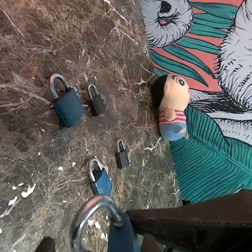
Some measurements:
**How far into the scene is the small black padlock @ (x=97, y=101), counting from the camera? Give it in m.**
0.390 meters

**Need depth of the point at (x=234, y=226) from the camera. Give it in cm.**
13.9 centimeters

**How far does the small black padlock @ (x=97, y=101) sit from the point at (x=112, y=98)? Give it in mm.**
78 millimeters

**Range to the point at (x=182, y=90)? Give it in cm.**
63.6 centimeters

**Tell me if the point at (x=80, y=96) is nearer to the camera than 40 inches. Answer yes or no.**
yes

